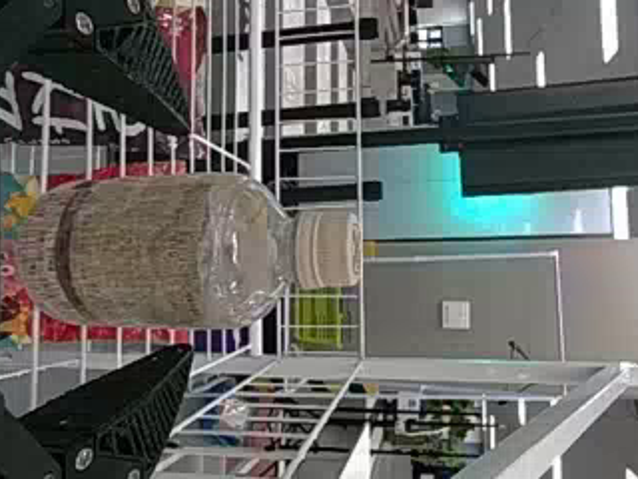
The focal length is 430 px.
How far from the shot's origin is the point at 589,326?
1749mm

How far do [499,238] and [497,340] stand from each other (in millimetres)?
454

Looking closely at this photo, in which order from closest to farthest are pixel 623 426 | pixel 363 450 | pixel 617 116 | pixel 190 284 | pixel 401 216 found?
pixel 190 284
pixel 617 116
pixel 363 450
pixel 401 216
pixel 623 426

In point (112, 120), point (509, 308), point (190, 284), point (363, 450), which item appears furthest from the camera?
point (509, 308)

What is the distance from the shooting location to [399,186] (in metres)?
2.06

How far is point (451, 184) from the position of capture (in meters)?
2.00

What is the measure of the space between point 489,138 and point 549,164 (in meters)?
0.20

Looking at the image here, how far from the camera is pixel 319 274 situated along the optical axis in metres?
0.16

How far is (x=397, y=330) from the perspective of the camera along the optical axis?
6.456ft

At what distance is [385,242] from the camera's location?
2.02m

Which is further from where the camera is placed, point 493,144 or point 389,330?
point 389,330

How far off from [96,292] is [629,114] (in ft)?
4.60

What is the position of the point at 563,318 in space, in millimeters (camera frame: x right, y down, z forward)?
(1061, 343, 1781)

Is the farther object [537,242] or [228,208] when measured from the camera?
[537,242]

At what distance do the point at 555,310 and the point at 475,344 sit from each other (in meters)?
0.37

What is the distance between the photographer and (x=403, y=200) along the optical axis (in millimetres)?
2049

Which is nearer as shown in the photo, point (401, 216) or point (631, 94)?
point (631, 94)

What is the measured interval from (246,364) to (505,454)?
9.41 inches

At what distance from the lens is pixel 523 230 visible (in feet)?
6.26

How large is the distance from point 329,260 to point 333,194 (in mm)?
1460

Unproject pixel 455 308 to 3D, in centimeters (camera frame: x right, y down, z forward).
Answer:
(61.4, 30.9, 189.3)

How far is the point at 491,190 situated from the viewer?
1.32 meters

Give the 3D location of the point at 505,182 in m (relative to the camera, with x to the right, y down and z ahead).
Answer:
(0.572, -0.174, 1.274)
